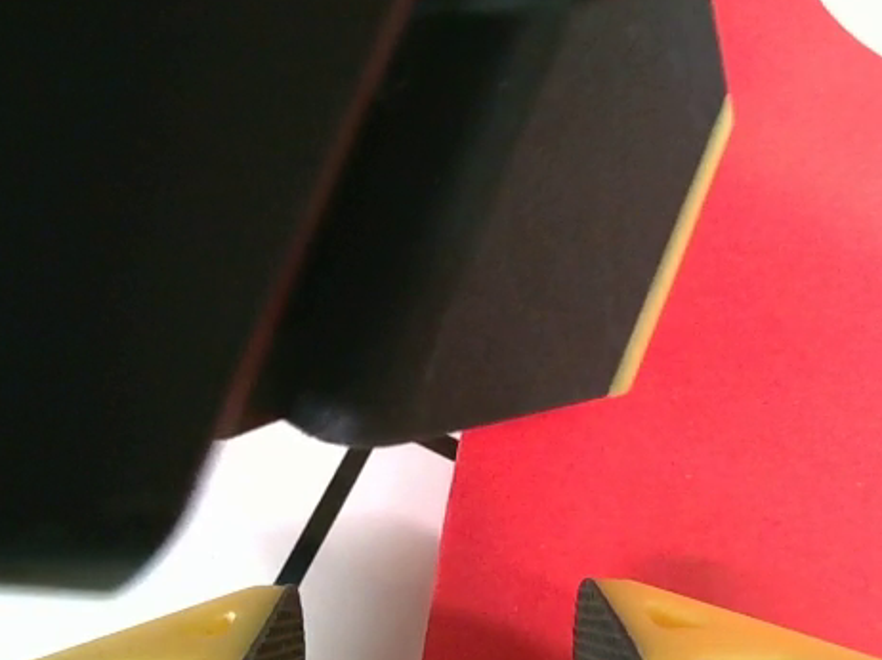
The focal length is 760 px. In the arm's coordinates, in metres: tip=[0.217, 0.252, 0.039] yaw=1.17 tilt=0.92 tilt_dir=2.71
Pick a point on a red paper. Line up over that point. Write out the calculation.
Red paper: pixel (789, 472)
Spot straight below the gripper: (434, 644)
Offset right in the picture ≈ 0.064 m
Offset up in the picture ≈ 0.028 m
Picture right, in the arm's axes = (cos(yaw), sin(yaw)) = (cos(1.17), sin(1.17)) = (0.390, 0.921)
Picture up, in the arm's axes = (-sin(yaw), cos(yaw)) = (-0.921, 0.390)
Move = offset right × picture right + offset up × picture up = 0.064 × (0.390, 0.921) + 0.028 × (-0.921, 0.390) = (-0.001, 0.070) m
Target = tip + move = (0.217, 0.252) + (-0.001, 0.070) = (0.216, 0.322) m
Length of the move = √((-0.001)² + 0.070²) = 0.070 m
Already lined up (within 0.02 m)? 0.070 ≥ 0.02, so no
